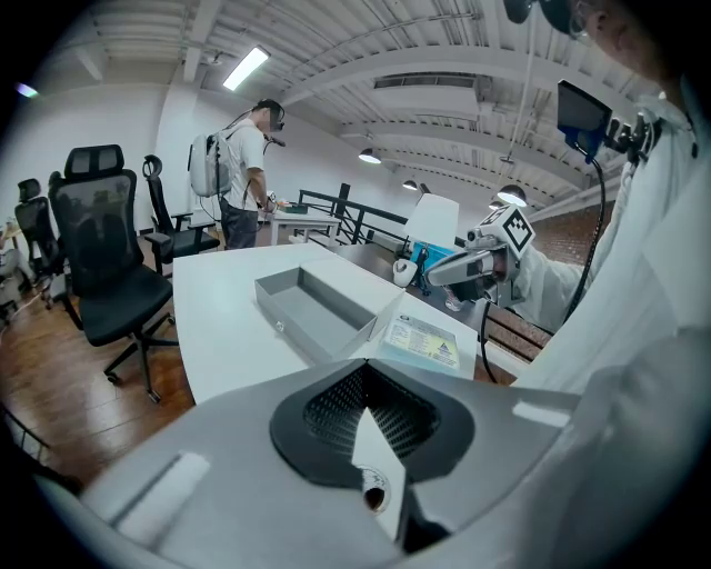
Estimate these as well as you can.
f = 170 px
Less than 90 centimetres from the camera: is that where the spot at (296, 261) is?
Yes.
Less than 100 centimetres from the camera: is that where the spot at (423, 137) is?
No.
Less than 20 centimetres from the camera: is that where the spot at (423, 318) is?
No.
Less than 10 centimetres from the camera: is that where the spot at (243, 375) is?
No.
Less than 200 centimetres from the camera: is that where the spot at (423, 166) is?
No.
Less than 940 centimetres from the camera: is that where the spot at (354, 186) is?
Yes.
